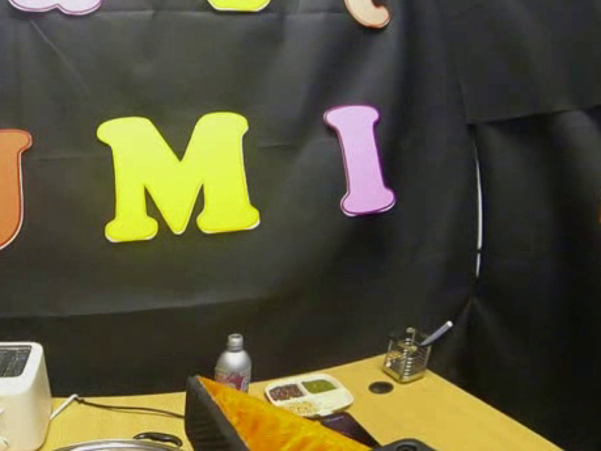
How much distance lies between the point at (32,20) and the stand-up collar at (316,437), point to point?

No stand-up collar in view, so I can't say.

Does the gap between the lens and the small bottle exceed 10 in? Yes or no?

Yes.

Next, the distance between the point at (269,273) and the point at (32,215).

~20.3 in.

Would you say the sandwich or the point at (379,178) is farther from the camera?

I can't see the sandwich here.

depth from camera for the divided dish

~29.3 in.

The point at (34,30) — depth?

~25.6 in.

